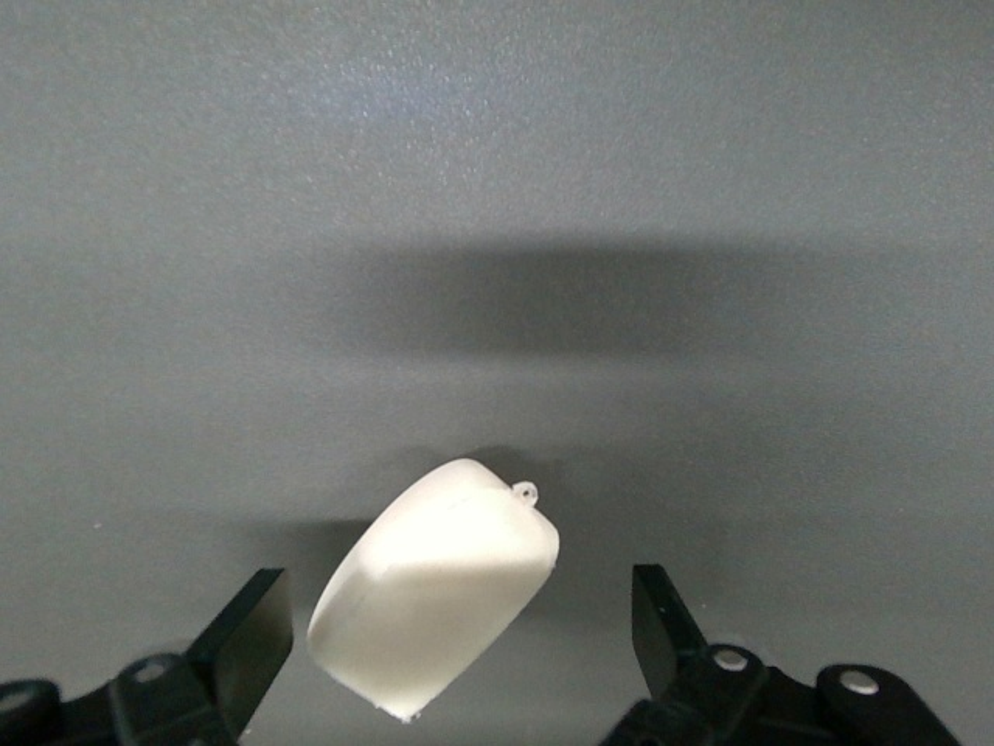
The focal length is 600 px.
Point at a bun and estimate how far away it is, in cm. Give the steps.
Pixel: (443, 583)
Opposite edges: (344, 684), (521, 482)
Size in pixels = √((521 − 344)² + (684 − 482)²) = 269 px
True size ≈ 6.7 cm
Depth = focal length × true size ÷ size in pixels = 600 × 6.7 ÷ 269 = 14.9 cm
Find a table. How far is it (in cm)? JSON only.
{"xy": [497, 187], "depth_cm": 15.1}
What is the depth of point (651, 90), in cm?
14.4
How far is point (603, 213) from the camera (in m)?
0.153
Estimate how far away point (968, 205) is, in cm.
15.2
